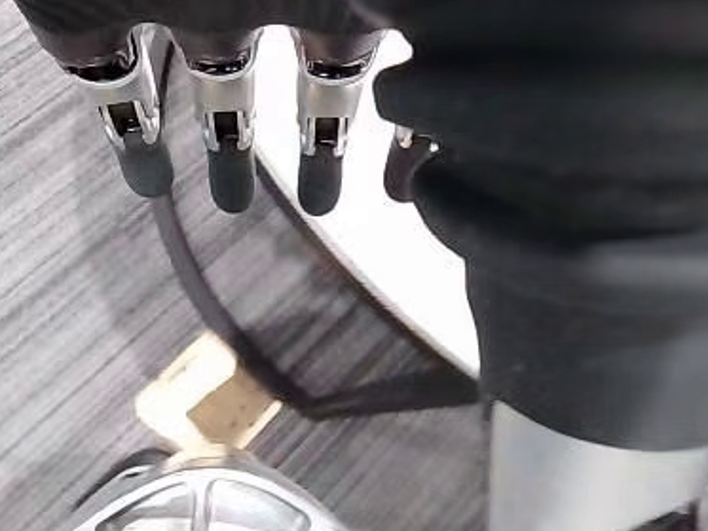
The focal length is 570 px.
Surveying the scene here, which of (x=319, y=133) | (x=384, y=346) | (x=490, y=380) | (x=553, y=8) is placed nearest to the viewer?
(x=553, y=8)

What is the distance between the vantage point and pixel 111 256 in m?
0.568

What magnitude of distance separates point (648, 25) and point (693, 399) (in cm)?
3.9

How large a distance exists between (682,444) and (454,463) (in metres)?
0.575

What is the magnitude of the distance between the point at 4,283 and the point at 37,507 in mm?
217

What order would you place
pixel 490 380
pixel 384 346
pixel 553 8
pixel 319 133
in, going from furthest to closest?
pixel 384 346 > pixel 319 133 > pixel 490 380 > pixel 553 8

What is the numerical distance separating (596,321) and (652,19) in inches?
1.10

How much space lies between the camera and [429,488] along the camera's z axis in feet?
1.940

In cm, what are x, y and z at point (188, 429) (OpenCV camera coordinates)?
(-16.4, 16.2, 54.1)

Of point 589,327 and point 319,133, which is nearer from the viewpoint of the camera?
point 589,327

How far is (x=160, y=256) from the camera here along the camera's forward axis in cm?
58.3

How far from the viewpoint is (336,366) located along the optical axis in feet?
1.984

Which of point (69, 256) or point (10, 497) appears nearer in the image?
point (10, 497)

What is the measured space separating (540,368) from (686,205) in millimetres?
23

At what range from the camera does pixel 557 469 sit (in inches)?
2.94

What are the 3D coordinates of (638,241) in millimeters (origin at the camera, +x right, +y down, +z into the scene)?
(27, -2, 59)

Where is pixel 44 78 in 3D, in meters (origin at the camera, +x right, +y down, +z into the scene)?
(-0.320, -0.192, 0.597)

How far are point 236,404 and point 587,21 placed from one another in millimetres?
551

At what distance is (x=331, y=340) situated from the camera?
611mm

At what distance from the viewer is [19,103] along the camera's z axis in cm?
58.3

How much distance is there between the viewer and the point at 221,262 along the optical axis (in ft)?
1.966

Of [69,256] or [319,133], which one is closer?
[319,133]

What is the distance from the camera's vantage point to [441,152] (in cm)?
7.6
